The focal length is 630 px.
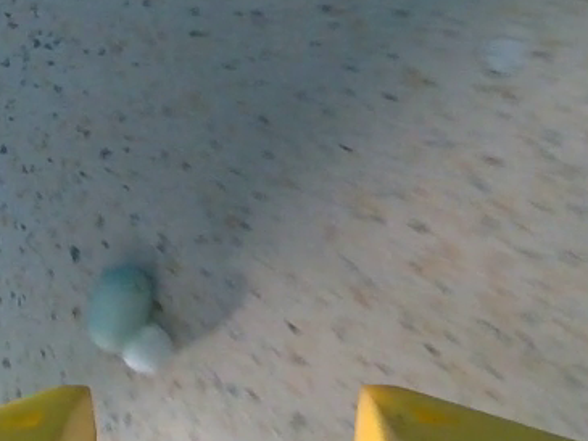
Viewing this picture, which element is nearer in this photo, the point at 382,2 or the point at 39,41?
the point at 382,2

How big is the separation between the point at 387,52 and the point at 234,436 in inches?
3.89

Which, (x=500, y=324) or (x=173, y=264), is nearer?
(x=500, y=324)

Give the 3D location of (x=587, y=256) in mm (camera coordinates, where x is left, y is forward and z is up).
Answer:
(-59, 136, -7)

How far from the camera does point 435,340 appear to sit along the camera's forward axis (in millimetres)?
144

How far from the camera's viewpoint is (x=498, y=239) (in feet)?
0.459

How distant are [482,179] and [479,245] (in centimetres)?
1.4

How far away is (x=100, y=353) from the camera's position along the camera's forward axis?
16.7 centimetres

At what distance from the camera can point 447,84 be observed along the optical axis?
0.465ft

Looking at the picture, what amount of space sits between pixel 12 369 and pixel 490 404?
12.6 cm

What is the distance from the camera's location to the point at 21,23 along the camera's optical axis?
0.172 meters

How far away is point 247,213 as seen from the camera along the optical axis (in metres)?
0.155

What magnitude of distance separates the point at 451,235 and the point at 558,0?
0.176 ft

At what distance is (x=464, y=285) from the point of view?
14.2 cm

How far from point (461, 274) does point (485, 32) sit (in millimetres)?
52

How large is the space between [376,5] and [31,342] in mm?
128

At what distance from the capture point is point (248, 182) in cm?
15.4

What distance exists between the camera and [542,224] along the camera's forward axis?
13.7cm

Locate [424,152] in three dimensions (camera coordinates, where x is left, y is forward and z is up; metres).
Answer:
(-0.028, 0.143, 0.015)

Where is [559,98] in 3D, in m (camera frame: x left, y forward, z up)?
(-0.054, 0.136, 0.025)
